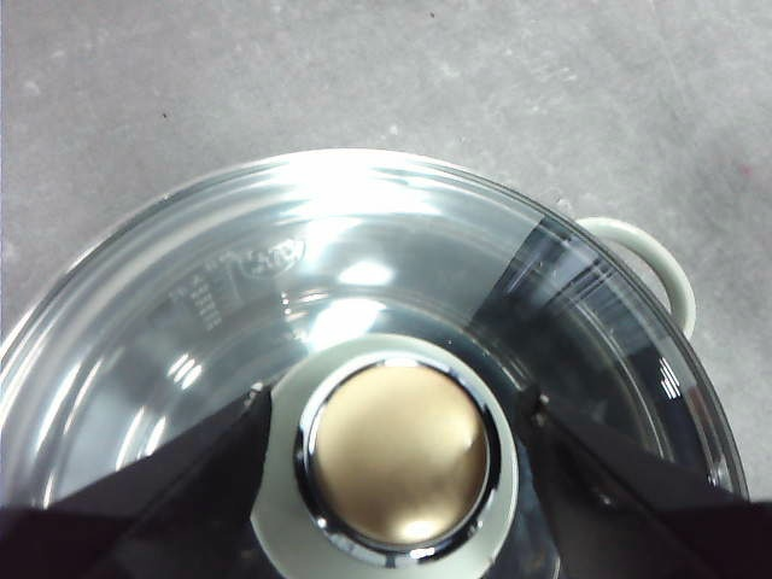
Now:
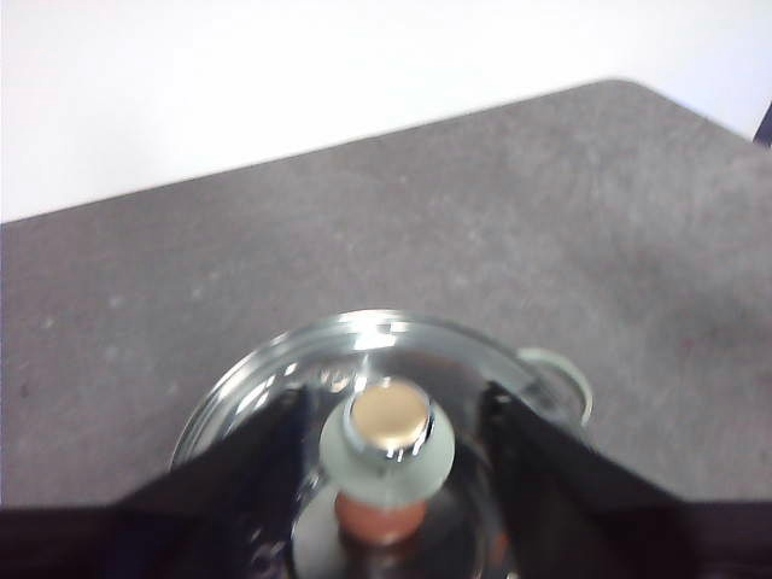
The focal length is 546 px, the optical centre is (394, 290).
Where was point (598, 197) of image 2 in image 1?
out of view
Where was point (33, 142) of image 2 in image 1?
out of view
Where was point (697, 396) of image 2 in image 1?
[754, 246]
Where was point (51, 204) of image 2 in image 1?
out of view
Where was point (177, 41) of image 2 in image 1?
out of view
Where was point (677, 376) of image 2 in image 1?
[731, 219]
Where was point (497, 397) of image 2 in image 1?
on the gripper
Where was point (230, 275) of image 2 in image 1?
[86, 53]
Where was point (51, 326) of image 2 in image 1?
out of view
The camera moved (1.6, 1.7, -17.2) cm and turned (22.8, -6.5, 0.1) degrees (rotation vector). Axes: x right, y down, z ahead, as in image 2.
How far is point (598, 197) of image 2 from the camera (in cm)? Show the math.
Match in image 1: out of view, so can't triangulate
Depth ≈ 73.8 cm
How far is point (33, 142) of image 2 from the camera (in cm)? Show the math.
Match in image 1: out of view, so can't triangulate
Depth ≈ 61.6 cm
